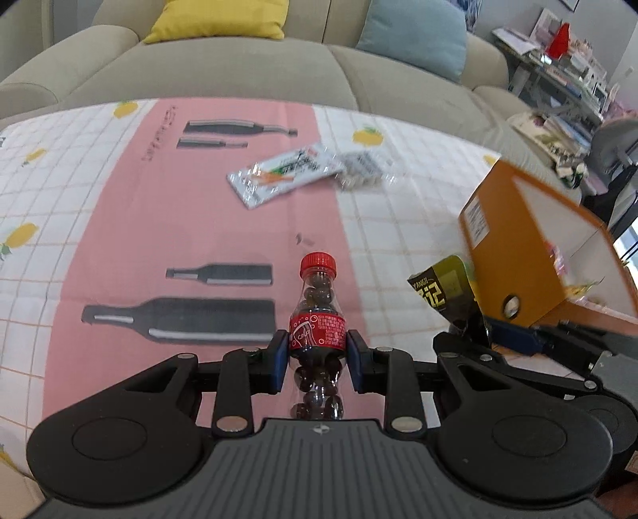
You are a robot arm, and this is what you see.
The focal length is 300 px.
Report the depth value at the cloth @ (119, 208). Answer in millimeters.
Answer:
271 mm
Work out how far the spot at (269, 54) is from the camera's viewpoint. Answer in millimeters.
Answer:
618 mm
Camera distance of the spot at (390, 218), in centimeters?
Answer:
35.8 cm
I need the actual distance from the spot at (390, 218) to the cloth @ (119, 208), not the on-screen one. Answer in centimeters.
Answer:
32.3 cm
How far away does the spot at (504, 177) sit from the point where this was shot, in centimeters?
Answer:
30.0 cm
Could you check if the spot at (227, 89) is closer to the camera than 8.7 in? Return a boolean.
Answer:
false
